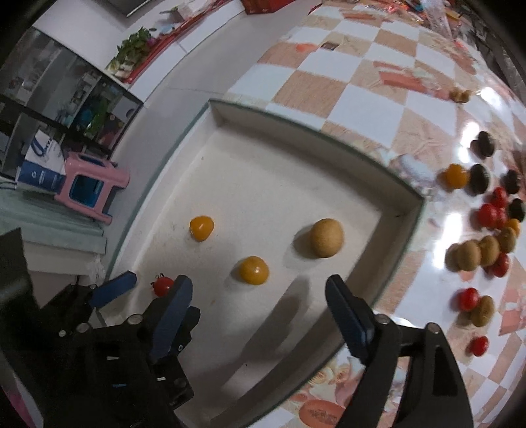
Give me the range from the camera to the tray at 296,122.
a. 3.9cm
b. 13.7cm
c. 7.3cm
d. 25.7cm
b
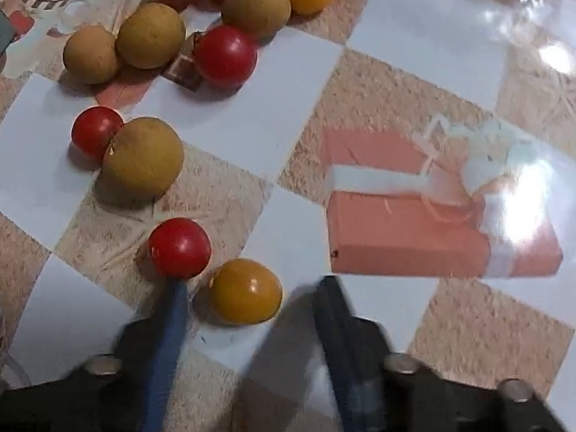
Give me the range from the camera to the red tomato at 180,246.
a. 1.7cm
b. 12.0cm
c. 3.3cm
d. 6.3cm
b
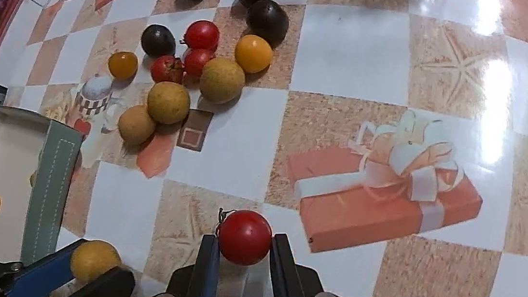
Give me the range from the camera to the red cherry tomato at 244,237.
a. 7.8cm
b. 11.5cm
b
